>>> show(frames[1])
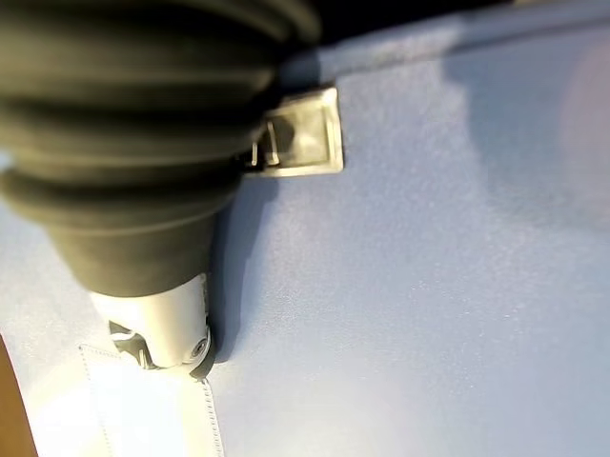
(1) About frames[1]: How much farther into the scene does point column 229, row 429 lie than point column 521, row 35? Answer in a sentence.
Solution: Point column 229, row 429 is farther by 7.7 cm.
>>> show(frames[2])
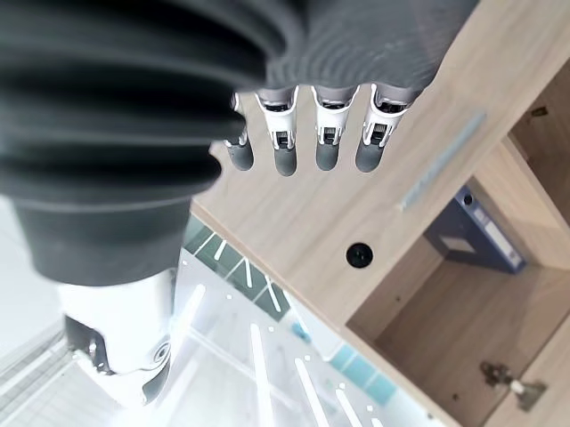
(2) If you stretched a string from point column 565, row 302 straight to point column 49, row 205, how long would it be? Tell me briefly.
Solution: roughly 76.1 cm
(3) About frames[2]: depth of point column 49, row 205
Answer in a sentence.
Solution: Its depth is about 6.5 cm.
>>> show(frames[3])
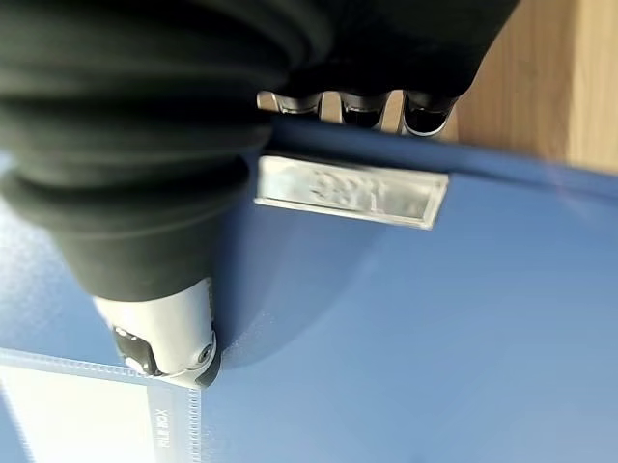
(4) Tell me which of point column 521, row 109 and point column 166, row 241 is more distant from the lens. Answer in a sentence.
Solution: My answer is point column 521, row 109.
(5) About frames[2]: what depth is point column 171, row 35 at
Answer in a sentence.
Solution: Its depth is about 4.6 cm.
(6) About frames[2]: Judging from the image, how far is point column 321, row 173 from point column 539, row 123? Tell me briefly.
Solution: About 81.5 cm.
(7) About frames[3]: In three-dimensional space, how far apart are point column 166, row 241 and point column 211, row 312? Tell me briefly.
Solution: 4.4 cm
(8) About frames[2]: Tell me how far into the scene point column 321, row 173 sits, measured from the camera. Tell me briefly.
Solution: About 38.5 cm.
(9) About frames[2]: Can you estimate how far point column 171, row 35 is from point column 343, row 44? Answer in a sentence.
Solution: That's roughly 4.0 cm.
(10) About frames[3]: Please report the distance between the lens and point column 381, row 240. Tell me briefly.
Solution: Roughly 9.5 cm.
